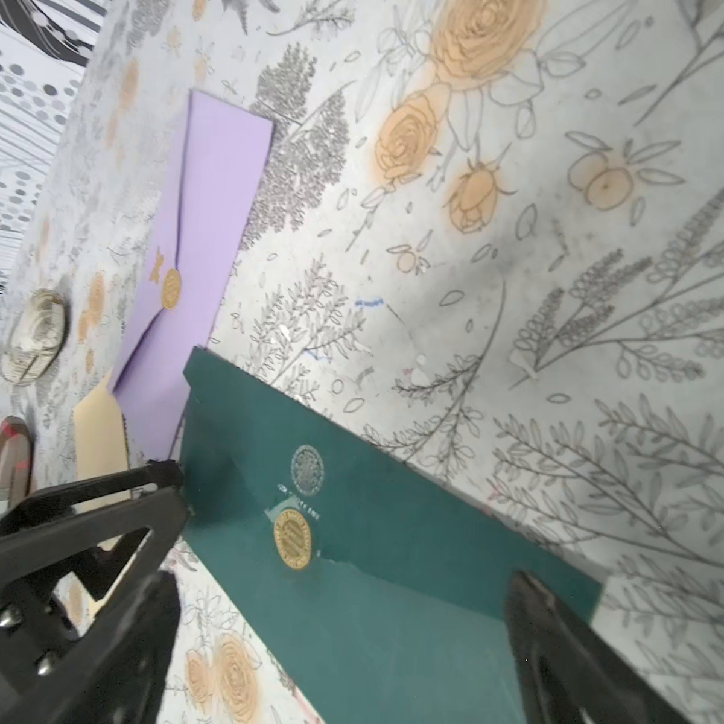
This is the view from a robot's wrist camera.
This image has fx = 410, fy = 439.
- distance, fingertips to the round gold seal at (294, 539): 9.2cm.
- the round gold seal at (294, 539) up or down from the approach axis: Down.
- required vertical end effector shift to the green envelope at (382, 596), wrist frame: Down: 5.1cm.
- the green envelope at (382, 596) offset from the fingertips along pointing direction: 3.5cm.
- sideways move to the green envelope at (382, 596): Right: 1.4cm.
